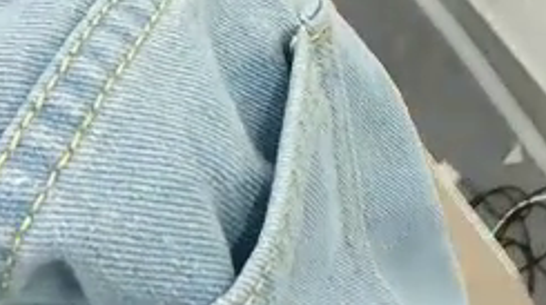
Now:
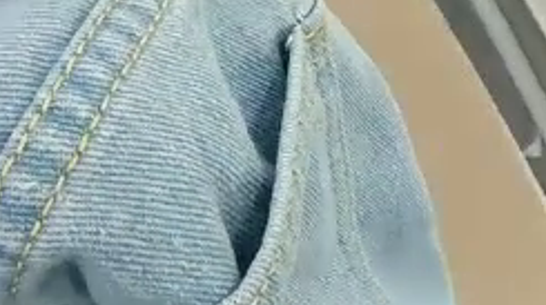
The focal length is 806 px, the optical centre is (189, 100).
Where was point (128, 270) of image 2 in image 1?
moved
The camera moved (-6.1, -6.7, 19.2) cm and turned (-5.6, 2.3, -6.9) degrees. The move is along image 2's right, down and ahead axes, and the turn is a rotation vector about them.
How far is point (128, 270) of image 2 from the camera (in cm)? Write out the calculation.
Same point in image 1: it moved, so can't triangulate
Depth ≈ 11.1 cm
